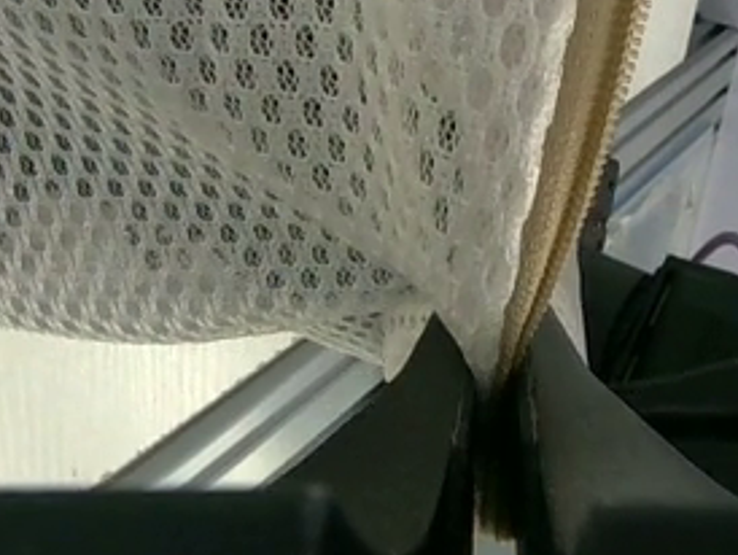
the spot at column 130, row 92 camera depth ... 152 mm
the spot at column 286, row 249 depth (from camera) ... 156 mm
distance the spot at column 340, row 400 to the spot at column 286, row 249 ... 282 mm
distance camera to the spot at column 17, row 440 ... 291 mm
